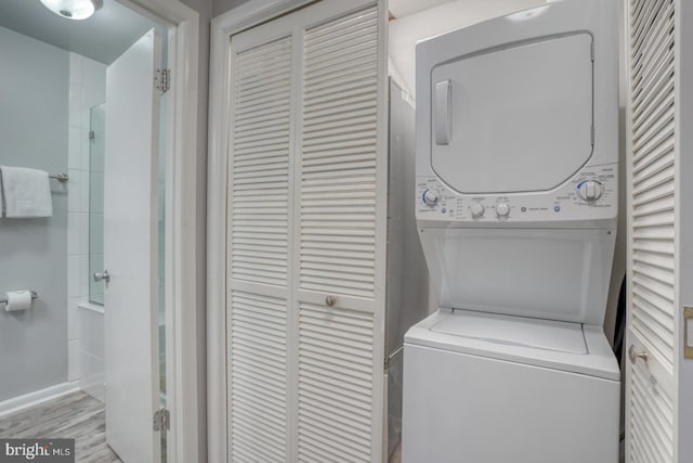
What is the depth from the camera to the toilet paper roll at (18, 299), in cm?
226.2
